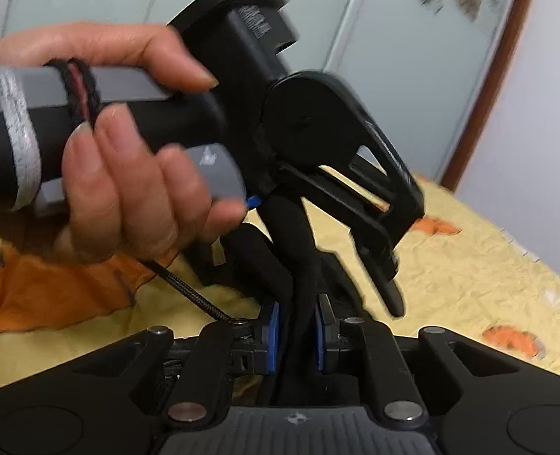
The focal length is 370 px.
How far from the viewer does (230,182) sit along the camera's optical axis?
0.164m

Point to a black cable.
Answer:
[192, 291]

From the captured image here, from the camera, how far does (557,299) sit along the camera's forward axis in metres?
0.471

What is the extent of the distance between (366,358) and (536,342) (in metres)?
0.393

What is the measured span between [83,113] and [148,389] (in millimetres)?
90

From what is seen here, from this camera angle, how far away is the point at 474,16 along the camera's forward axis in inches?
41.26

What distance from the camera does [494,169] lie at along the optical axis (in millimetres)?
1303

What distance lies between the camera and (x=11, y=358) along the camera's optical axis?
151 millimetres

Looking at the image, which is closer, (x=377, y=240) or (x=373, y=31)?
(x=377, y=240)

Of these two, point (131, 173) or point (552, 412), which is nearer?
point (552, 412)

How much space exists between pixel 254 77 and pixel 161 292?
156mm

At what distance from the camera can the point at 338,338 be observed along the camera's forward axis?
95mm

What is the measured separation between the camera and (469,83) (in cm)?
123.6

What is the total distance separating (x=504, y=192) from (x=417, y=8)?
2.615 feet

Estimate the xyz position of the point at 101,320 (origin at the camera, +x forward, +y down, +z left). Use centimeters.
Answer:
(20.2, 5.7, 11.0)

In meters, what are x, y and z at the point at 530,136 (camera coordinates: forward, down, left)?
(1.163, -0.348, -0.974)

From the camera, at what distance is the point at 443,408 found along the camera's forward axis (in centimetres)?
6.3

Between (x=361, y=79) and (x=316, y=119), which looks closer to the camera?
(x=316, y=119)

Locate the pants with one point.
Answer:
(296,262)
